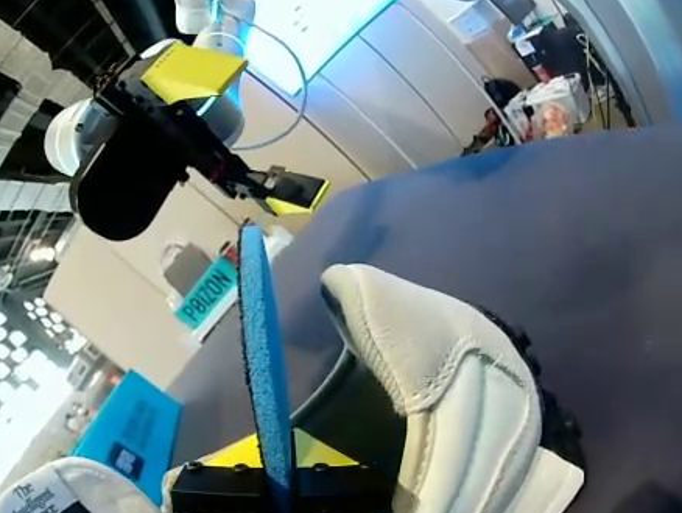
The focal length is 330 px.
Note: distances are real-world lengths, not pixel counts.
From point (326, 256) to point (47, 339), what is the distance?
6.388m

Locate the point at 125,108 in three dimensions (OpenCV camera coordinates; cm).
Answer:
(-11.4, -9.0, 14.3)

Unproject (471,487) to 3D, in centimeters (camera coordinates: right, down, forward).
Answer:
(3.9, 6.0, 6.9)

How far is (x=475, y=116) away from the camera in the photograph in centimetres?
235.7

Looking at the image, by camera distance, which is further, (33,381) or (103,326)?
(33,381)

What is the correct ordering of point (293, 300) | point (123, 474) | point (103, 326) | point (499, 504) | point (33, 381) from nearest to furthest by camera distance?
point (499, 504), point (123, 474), point (293, 300), point (103, 326), point (33, 381)

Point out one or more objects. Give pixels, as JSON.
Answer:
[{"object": "insole", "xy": [267, 376]}]

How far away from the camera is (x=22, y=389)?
3391 mm

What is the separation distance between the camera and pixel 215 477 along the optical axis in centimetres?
6.9

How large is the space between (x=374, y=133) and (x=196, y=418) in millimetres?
2034

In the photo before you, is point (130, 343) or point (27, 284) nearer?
point (130, 343)

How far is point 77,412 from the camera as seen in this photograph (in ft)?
11.708

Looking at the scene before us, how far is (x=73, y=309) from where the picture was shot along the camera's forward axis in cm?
193.3

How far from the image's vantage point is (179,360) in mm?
2241

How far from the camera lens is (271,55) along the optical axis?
162.8 centimetres

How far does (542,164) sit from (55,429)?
6.460 meters

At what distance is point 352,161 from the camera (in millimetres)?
2117

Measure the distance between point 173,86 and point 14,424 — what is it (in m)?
6.823
